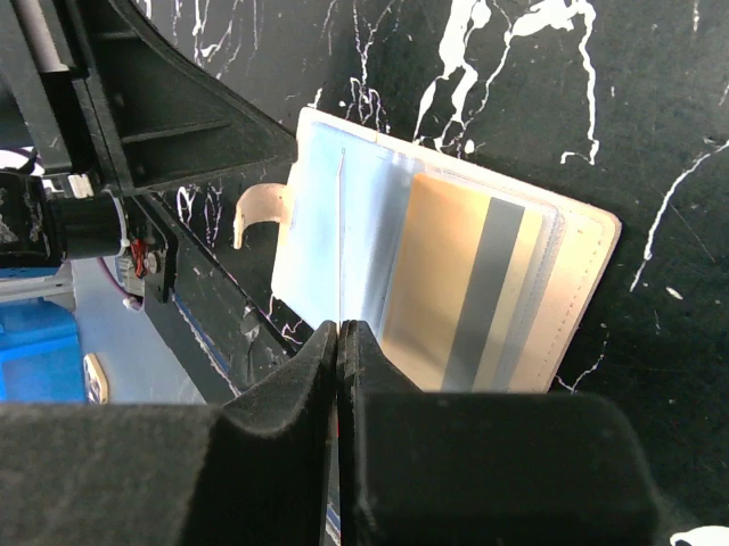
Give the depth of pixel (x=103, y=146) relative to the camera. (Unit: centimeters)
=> 17.9 centimeters
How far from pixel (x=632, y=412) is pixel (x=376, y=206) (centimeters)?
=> 11.9 centimeters
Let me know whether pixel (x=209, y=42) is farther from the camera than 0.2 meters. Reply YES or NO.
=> YES
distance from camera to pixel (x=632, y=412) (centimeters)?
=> 13.3 centimeters
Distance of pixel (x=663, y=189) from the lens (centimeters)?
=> 11.9 centimeters
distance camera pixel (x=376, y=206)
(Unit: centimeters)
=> 19.1 centimeters
